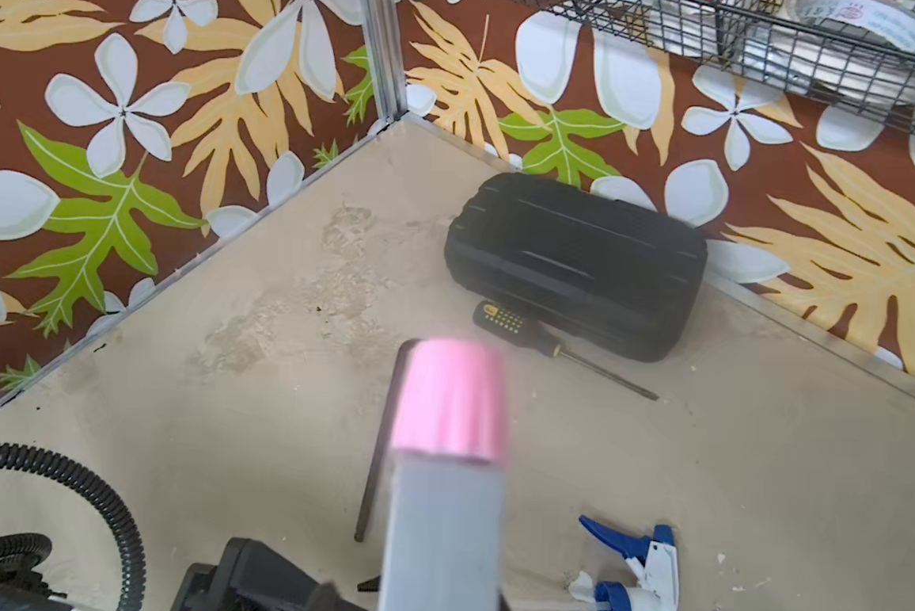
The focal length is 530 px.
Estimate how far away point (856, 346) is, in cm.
52.7
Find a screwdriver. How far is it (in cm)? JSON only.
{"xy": [496, 319], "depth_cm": 55.6}
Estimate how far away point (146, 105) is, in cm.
61.4
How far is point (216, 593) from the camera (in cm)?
22.8
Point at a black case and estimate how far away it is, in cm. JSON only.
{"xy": [586, 260], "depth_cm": 52.9}
